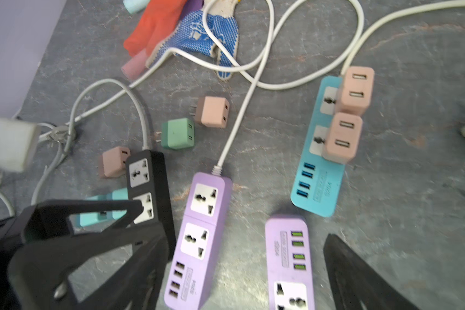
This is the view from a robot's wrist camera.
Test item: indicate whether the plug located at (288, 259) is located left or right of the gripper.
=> right
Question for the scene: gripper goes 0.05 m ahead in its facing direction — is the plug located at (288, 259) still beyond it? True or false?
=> true
